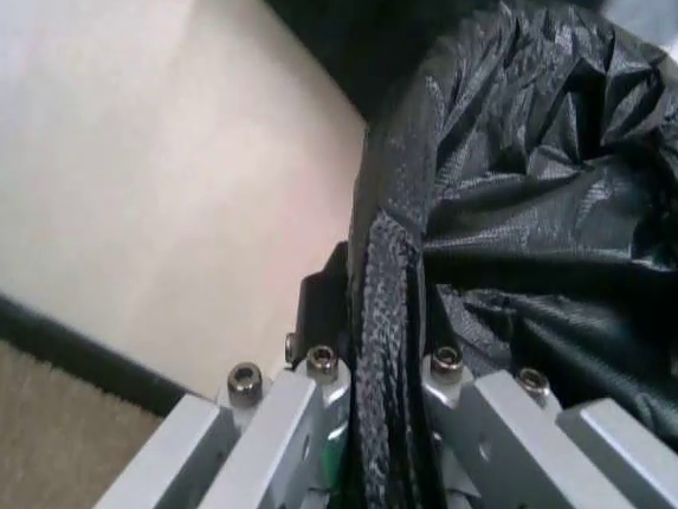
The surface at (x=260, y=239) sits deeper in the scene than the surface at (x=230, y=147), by 2.2 in.
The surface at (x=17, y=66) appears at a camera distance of 11.6 in.
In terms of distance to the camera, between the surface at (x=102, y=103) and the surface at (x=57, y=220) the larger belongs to the surface at (x=57, y=220).
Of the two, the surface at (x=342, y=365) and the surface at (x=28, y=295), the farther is the surface at (x=28, y=295).
